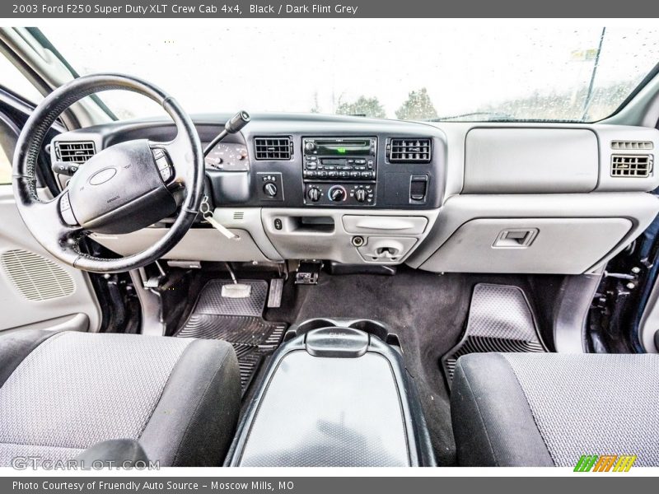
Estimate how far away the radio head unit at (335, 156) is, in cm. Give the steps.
Opposite edges: (302, 159), (376, 159)
Physical size ~ 29.5 cm
Size in pixels = 376 - 302 = 74 px
Focal length ~ 340 px
Depth = focal length * physical size / size in pixels = 340 * 29.5 / 74 = 135.5 cm
